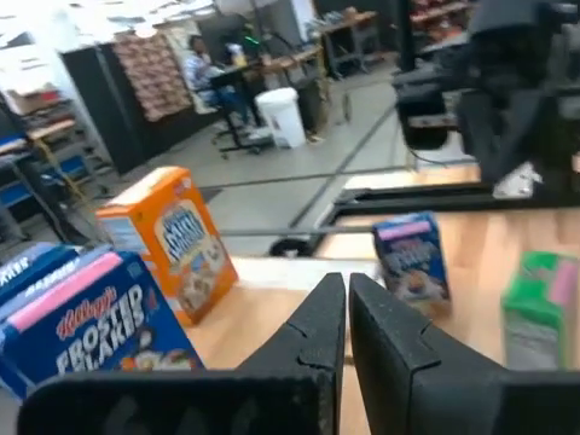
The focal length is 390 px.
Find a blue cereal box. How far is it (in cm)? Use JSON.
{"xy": [407, 239], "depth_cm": 42.6}
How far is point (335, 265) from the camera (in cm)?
36.2
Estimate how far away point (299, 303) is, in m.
0.331
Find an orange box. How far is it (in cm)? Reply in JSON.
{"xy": [155, 218], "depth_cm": 31.1}
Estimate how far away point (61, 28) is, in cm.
437.9
